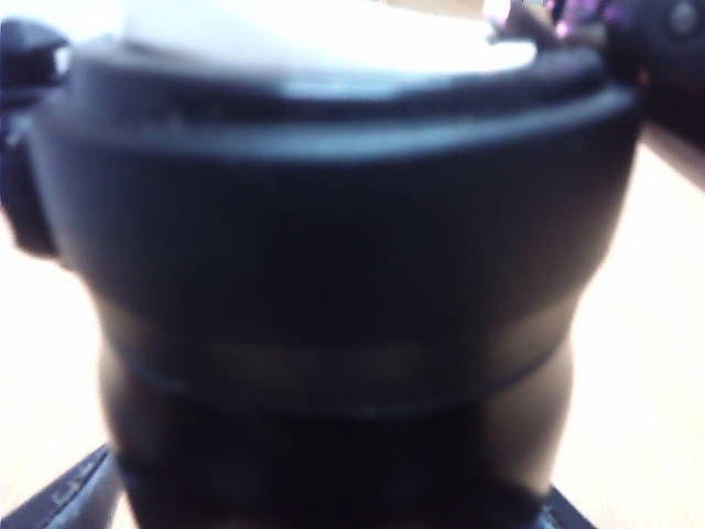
depth of the spot at (666, 240)
Approx. 45.9 cm
Which has more distance from the camera: the spot at (4, 233) or the spot at (57, 362)?
The spot at (4, 233)
is the spot at (17, 417) further away than 20 cm from cam
Yes
